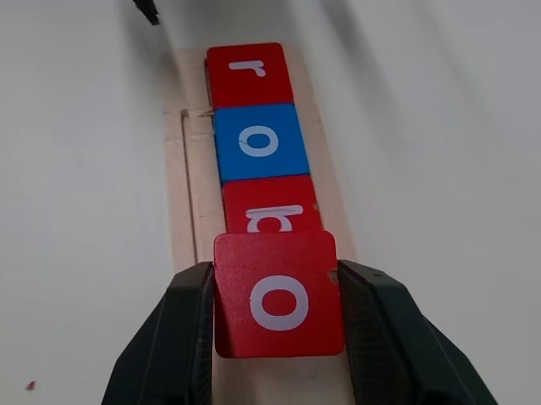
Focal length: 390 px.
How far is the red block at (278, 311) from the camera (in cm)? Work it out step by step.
Real size ≈ 2.9 cm
Endpoints: (276, 234), (280, 357)
Size in pixels = sqrt((280 - 276)^2 + (357 - 234)^2) = 123 px
Depth = focal length * real size / size in pixels = 390 * 2.9 / 123 = 9.2 cm
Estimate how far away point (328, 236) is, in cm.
9.7
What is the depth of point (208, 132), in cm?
14.1
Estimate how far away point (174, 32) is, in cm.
16.4
